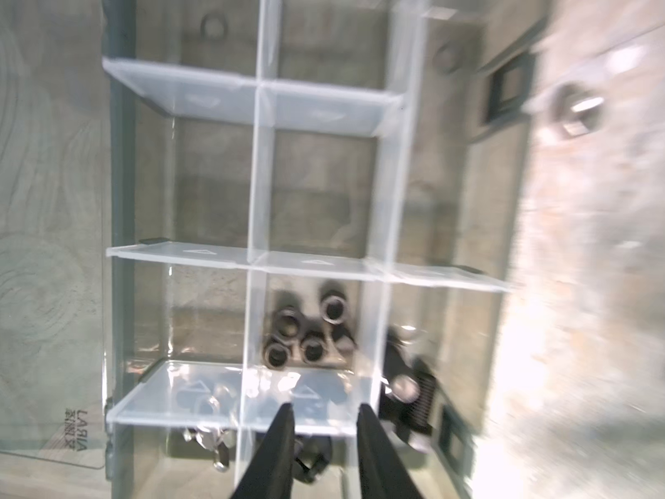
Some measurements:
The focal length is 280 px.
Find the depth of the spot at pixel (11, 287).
About 172 mm

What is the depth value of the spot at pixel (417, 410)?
About 180 mm

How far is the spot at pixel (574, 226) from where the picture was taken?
About 194 mm

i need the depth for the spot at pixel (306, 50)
About 170 mm

